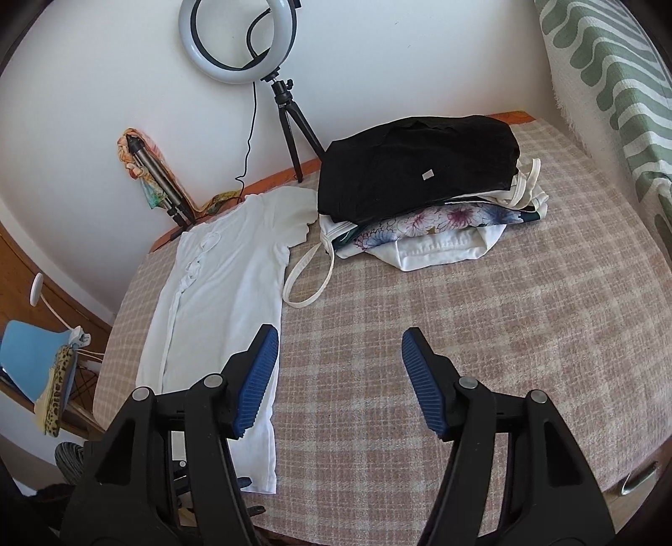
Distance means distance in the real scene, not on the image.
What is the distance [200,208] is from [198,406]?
27.70 inches

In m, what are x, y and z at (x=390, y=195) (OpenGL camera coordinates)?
(0.059, 0.077, -0.277)

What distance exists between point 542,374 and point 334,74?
560mm

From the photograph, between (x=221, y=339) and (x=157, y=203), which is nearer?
(x=221, y=339)

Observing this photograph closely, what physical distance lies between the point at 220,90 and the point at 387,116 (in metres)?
0.36

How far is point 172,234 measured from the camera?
2.302 ft

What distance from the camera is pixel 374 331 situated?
0.25 m

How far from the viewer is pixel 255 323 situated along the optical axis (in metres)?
0.31

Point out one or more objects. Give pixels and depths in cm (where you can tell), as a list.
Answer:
- ring light (239,38)
- white strap (308,273): 33.3 cm

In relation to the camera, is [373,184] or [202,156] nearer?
[373,184]

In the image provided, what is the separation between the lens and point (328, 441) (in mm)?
196

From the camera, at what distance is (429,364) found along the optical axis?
0.279ft

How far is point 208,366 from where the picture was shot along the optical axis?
297 mm

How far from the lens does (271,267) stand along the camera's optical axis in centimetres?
35.6

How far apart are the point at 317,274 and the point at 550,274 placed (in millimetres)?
273

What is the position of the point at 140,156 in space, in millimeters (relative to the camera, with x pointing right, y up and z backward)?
(-492, 271, -464)

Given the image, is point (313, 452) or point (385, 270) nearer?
point (313, 452)

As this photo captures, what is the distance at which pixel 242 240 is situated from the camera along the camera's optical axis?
1.465 ft
